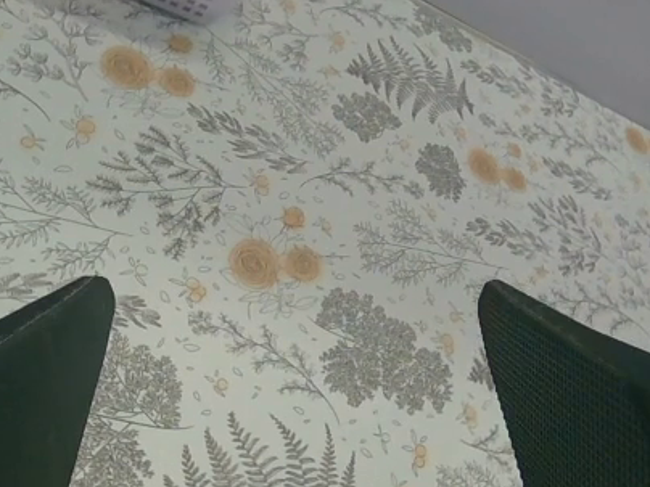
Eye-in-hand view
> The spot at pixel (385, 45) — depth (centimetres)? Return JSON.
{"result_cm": 63.7}
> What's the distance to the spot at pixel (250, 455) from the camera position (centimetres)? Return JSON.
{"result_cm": 41.4}
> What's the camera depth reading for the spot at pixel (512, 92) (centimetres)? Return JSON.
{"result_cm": 71.5}
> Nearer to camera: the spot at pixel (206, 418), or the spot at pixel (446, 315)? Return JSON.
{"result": "spot at pixel (206, 418)"}
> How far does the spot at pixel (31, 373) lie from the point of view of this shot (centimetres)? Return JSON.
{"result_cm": 10.6}
